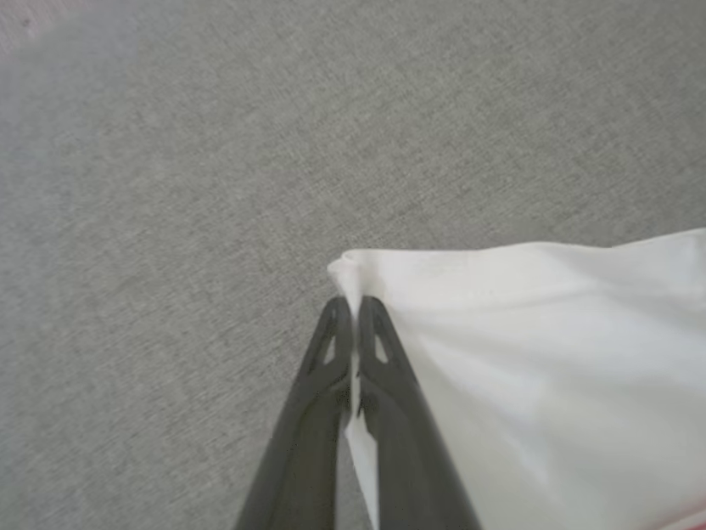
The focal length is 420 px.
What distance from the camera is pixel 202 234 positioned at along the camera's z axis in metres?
0.133

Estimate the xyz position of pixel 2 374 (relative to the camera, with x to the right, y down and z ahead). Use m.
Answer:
(-0.112, 0.035, 0.128)

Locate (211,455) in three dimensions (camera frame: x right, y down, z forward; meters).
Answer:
(-0.042, 0.057, 0.121)

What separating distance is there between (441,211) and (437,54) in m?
0.056

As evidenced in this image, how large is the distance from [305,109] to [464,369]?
9.7 centimetres

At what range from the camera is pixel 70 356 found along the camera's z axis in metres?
0.128

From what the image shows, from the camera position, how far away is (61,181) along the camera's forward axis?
0.139m

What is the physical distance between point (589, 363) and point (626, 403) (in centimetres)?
1.5

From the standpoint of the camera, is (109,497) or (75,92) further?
(75,92)

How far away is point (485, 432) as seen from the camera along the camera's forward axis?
116 millimetres

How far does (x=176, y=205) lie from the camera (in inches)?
5.31

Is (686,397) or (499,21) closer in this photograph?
(686,397)

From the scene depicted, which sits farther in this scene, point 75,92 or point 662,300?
point 75,92

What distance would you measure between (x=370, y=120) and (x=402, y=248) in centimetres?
4.4

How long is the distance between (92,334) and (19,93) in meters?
0.097

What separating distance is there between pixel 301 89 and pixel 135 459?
0.129 metres

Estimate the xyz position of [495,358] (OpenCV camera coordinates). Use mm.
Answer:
(41, 27, 119)

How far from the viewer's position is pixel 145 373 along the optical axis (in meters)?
0.126

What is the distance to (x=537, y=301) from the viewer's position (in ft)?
0.393

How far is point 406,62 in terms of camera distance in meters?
0.141

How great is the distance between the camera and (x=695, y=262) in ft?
0.406
